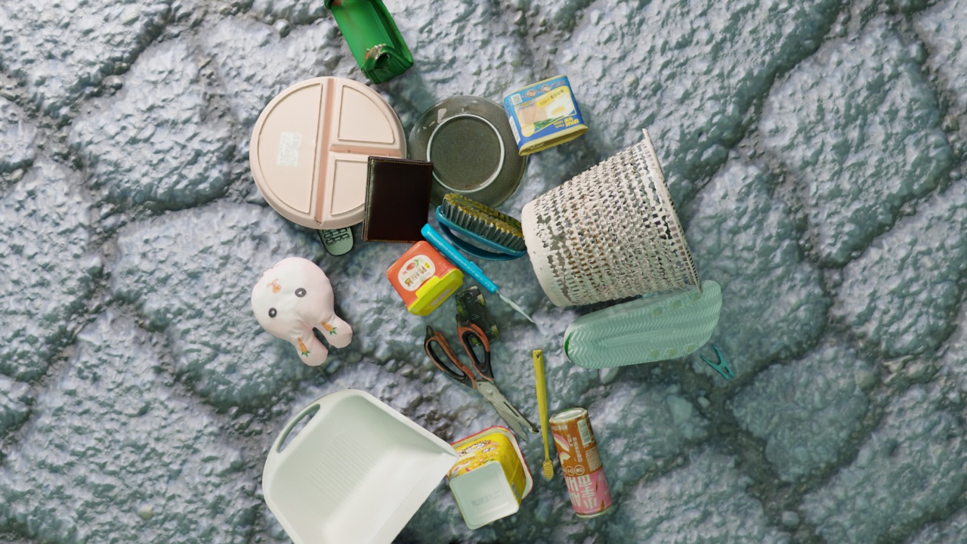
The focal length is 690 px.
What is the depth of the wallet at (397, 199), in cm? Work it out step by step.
Edge pixels: (396, 158), (396, 242)
True span across the view ≈ 12.1 cm
Span in pixels = 242 − 158 = 84 px
Distance = focal length × true span ÷ span in pixels = 690 × 12.1 ÷ 84 = 99.4 cm
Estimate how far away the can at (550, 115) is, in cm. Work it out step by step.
Edge pixels: (510, 127), (577, 103)
True span across the view ≈ 10.0 cm
Span in pixels = √((577 − 510)² + (127 − 103)²) = 71 px
Distance = focal length × true span ÷ span in pixels = 690 × 10.0 ÷ 71 = 97.2 cm
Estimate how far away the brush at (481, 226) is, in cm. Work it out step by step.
Edge pixels: (435, 210), (526, 251)
True span across the view ≈ 14.4 cm
Span in pixels = √((526 − 435)² + (251 − 210)²) = 100 px
Distance = focal length × true span ÷ span in pixels = 690 × 14.4 ÷ 100 = 99.4 cm
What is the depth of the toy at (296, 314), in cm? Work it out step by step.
Edge pixels: (263, 273), (325, 360)
True span across the view ≈ 15.7 cm
Span in pixels = √((325 − 263)² + (360 − 273)²) = 107 px
Distance = focal length × true span ÷ span in pixels = 690 × 15.7 ÷ 107 = 101.2 cm
